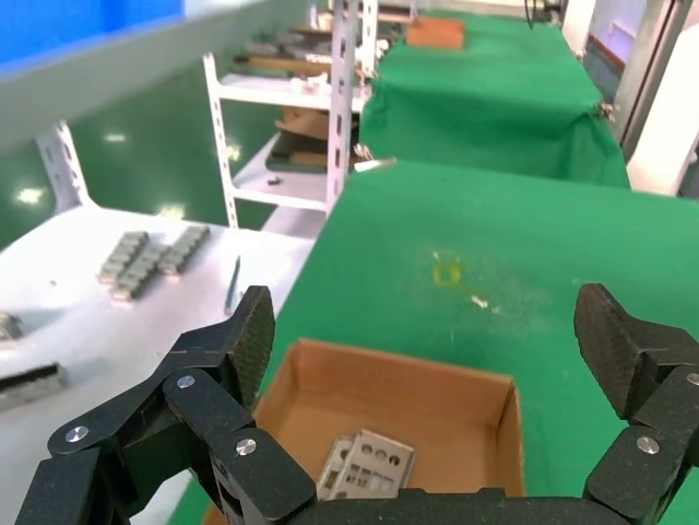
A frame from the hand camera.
The spot at pixel [239, 191] is how far from the camera? Roughly is fine. 1.61 m
Which is more close to camera, the spot at pixel [660, 140] or the spot at pixel [475, 433]? the spot at pixel [475, 433]
Which one is deeper in the image, the spot at pixel [469, 191] or the spot at pixel [272, 81]? the spot at pixel [272, 81]
Not the pixel distance, the real one: how far is the spot at pixel [660, 140] from the spot at pixel [380, 335]? Roughly is fine. 1.59 m
Straight-line distance, the spot at pixel [272, 81] to the spot at pixel [239, 191]? Roughly is fine. 0.37 m
